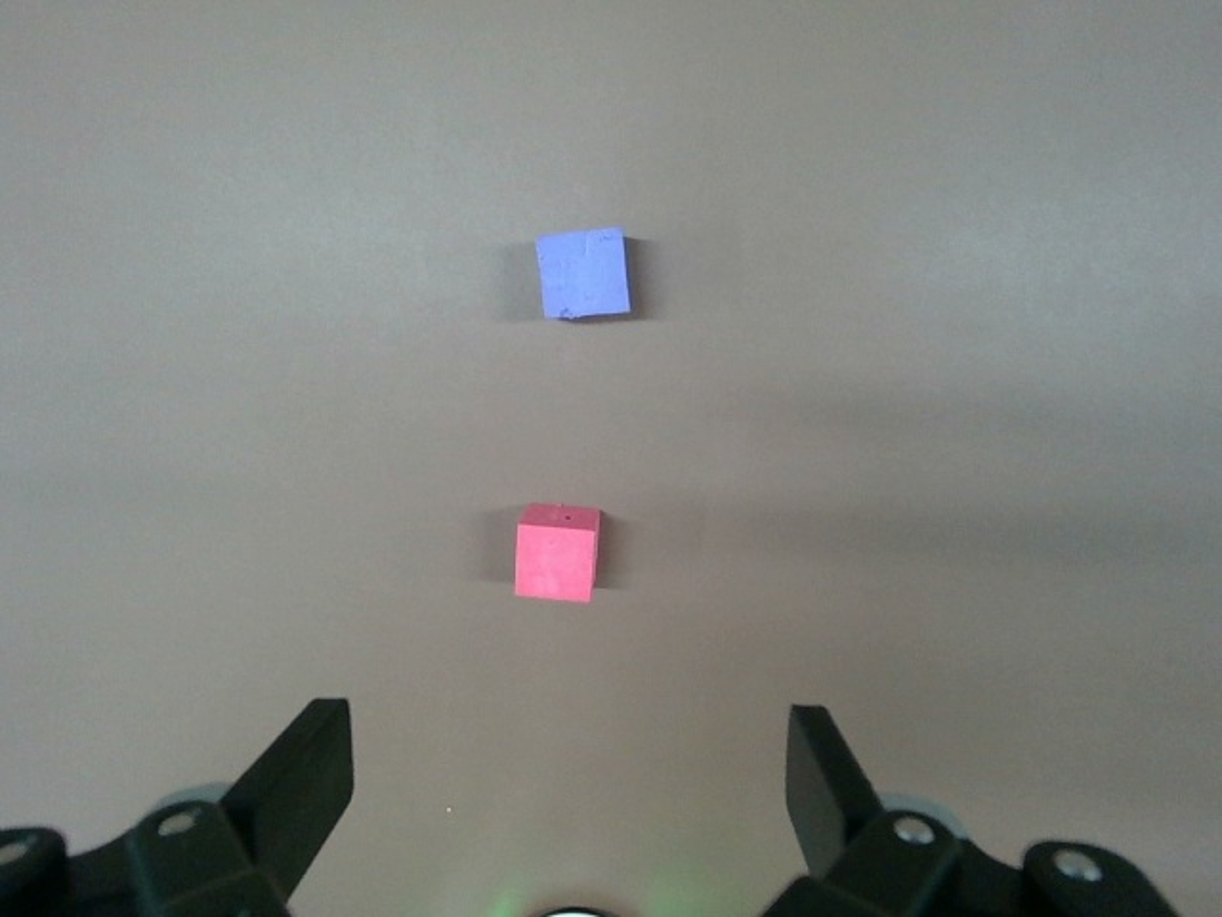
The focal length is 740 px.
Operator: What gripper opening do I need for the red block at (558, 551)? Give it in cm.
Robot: about 6.3 centimetres
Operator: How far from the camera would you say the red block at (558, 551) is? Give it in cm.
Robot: about 57.0 centimetres
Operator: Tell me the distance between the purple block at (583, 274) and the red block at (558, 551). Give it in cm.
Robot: about 20.7 centimetres
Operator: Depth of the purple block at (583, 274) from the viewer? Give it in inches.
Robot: about 20.8 inches
